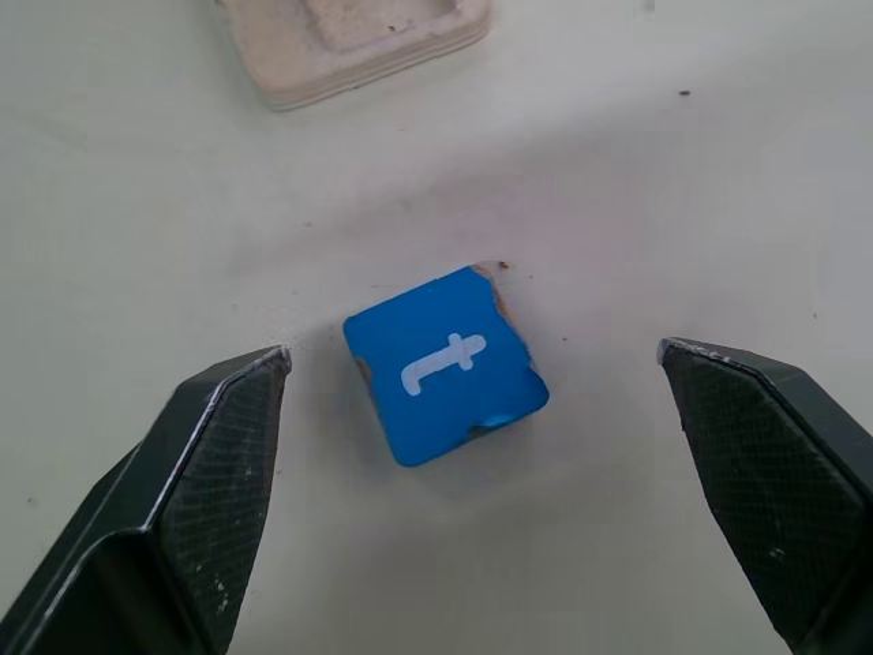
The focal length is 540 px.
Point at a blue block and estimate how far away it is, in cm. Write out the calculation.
Location: (441, 355)
Edge pixels: (373, 396), (516, 331)
Apparent span = sqrt((516 - 373)^2 + (396 - 331)^2) = 157 px
Actual span ≈ 3.3 cm
Distance from the camera = focal length * actual span / apparent span = 540 * 3.3 / 157 = 11.4 cm
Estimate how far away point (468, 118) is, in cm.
14.6
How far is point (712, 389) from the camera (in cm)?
8.3
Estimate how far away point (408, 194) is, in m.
0.141
